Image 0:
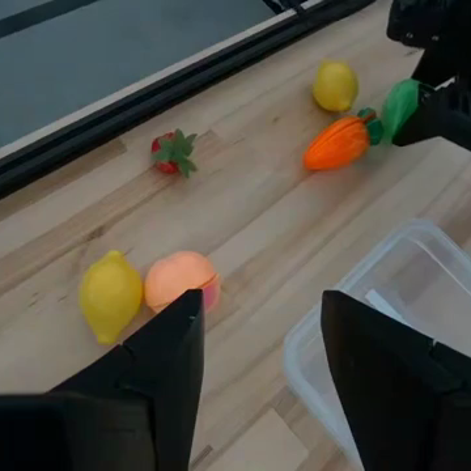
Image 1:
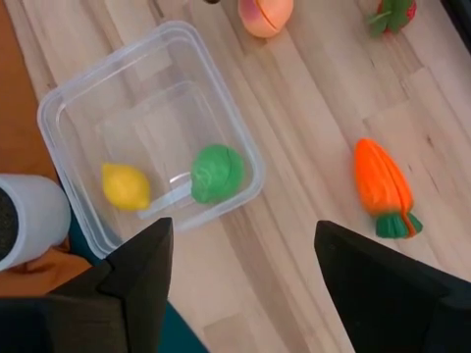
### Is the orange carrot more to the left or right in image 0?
Right.

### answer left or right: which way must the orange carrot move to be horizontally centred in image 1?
Left.

